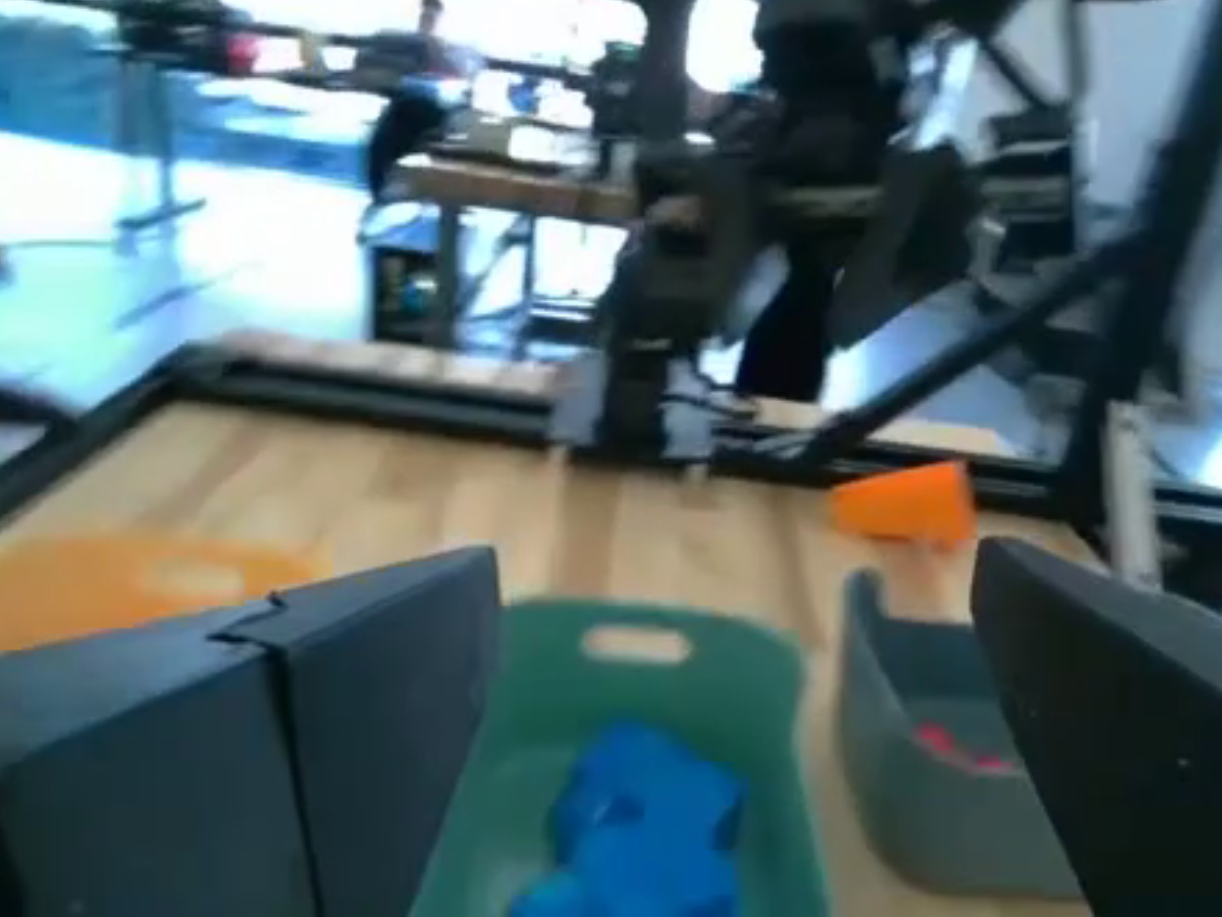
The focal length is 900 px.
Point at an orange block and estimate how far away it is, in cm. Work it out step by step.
Location: (906, 504)
Opposite edges: (841, 526), (974, 499)
Apparent size = sqrt((974 - 841)^2 + (526 - 499)^2) = 136 px
True size ≈ 9.7 cm
Depth = focal length * true size / apparent size = 900 * 9.7 / 136 = 64.2 cm
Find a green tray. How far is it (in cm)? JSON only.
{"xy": [715, 693], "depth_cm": 40.8}
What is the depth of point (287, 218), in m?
4.16
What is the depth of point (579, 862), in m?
0.34
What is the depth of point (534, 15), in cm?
355.0
